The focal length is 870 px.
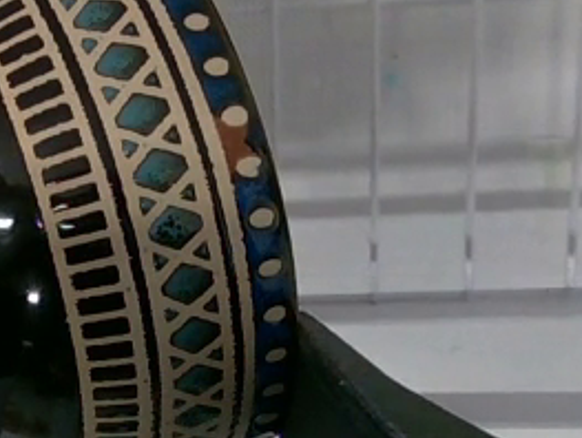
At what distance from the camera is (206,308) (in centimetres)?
12.2

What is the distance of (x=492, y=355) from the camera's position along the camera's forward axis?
1.010ft

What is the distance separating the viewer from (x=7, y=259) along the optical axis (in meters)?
0.116

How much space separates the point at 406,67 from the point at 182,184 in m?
0.177

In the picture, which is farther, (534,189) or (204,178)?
(534,189)

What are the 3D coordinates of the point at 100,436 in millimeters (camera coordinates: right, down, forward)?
(-29, 33, 128)

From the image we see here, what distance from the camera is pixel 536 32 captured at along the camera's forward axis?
280 mm

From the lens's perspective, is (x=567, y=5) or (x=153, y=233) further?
(x=567, y=5)

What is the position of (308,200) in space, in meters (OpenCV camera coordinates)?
(0.005, -0.006, 0.294)

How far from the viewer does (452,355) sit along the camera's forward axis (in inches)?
12.12

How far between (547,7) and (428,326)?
0.108 metres

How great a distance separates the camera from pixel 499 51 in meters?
0.282

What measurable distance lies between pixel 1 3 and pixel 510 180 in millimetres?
204

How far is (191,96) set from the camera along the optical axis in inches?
4.71

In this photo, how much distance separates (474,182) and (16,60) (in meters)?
0.199

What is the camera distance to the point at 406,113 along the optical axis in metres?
0.286

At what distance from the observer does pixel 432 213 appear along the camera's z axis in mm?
295

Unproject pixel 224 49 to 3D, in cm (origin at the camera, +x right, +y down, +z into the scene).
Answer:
(-1.0, -2.4, 12.3)

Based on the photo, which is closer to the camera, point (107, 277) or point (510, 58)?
point (107, 277)

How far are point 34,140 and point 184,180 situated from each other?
0.84 inches

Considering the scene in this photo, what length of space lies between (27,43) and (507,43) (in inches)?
7.63
